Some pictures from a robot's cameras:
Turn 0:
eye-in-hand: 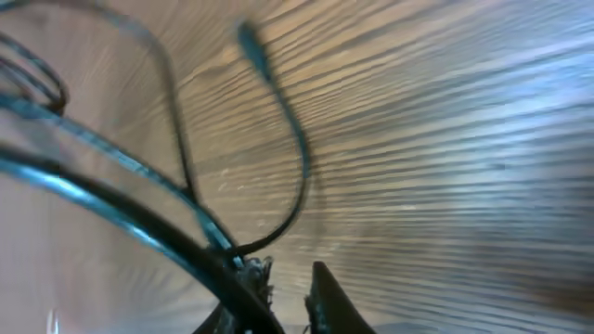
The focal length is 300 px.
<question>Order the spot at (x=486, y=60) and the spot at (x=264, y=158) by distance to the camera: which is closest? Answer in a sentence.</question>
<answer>Of the spot at (x=486, y=60) and the spot at (x=264, y=158), the one in front from the camera's view is the spot at (x=486, y=60).</answer>
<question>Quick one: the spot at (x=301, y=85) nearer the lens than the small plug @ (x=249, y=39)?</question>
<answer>yes</answer>
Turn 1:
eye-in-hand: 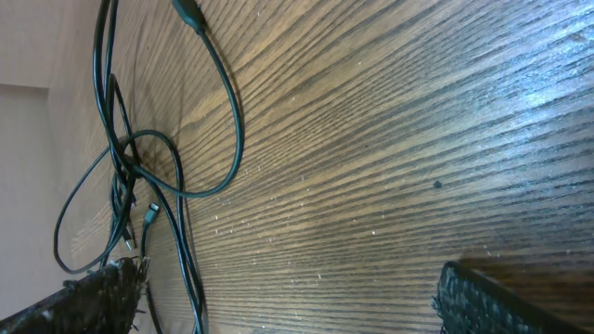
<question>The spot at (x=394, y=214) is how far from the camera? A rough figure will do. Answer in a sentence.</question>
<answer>Measured from the camera, the spot at (x=394, y=214) is 12 cm away.</answer>
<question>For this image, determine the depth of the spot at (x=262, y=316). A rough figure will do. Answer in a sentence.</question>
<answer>The picture puts the spot at (x=262, y=316) at a depth of 19 cm.</answer>
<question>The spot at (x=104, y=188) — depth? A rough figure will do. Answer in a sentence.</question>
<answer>The spot at (x=104, y=188) has a depth from the camera of 44 cm.</answer>
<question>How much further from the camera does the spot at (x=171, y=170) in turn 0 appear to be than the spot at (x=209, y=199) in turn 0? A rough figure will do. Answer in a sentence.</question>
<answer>Compared with the spot at (x=209, y=199) in turn 0, the spot at (x=171, y=170) in turn 0 is farther from the lens by 4 cm.</answer>
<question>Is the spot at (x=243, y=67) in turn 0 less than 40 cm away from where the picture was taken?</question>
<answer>yes</answer>
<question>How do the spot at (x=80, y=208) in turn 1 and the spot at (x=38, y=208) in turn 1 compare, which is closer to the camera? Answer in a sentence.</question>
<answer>Between the spot at (x=80, y=208) in turn 1 and the spot at (x=38, y=208) in turn 1, the one closer to the camera is the spot at (x=80, y=208) in turn 1.</answer>
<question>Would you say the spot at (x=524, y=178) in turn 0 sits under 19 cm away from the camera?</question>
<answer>yes</answer>
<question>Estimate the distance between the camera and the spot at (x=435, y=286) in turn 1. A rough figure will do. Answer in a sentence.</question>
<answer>The distance from the camera to the spot at (x=435, y=286) in turn 1 comes out to 11 cm.</answer>
